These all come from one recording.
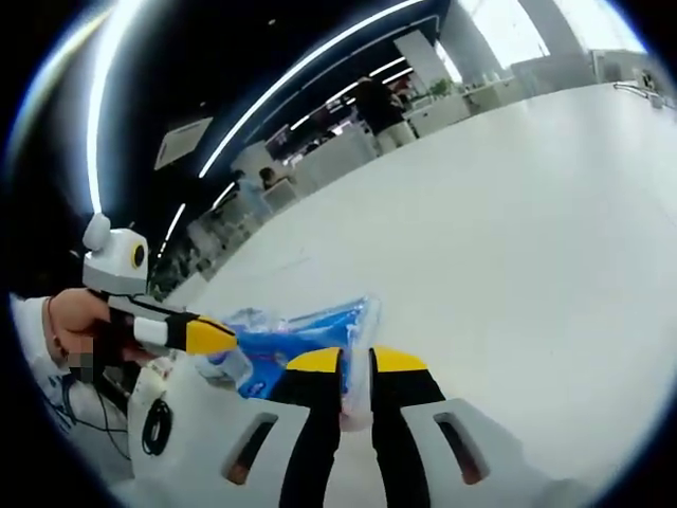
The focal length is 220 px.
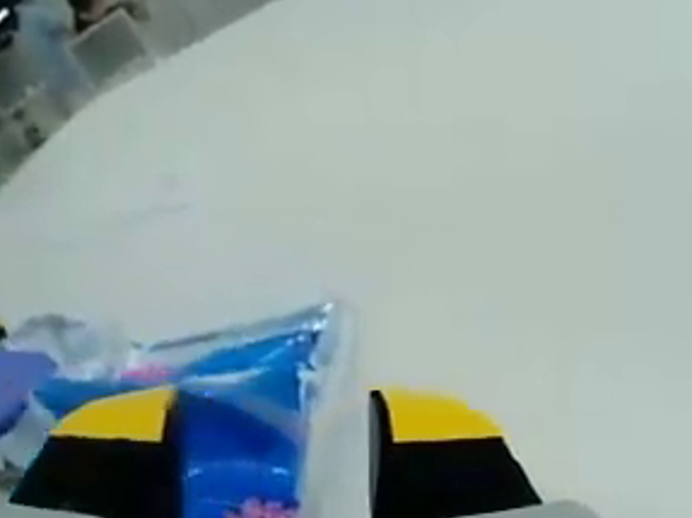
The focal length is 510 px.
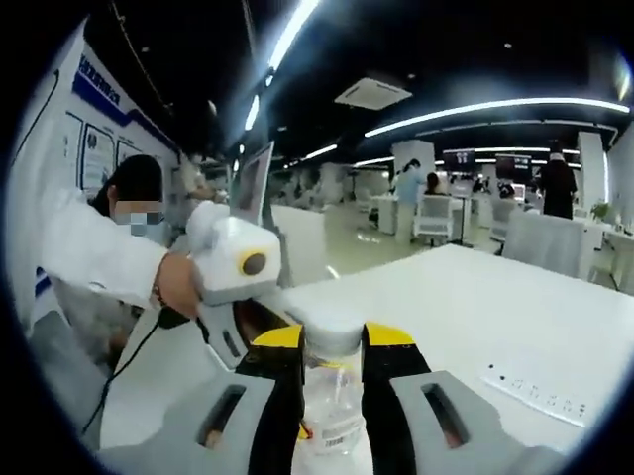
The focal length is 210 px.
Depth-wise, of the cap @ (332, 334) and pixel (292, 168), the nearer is the cap @ (332, 334).
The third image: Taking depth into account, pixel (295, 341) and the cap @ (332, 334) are 2 cm apart.
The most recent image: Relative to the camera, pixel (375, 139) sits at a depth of 473 cm.
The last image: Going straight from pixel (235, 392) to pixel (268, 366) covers 2 cm.
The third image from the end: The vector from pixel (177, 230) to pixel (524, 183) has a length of 571 cm.
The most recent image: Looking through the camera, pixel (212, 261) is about 14 cm away.
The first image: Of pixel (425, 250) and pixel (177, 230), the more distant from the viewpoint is pixel (177, 230).
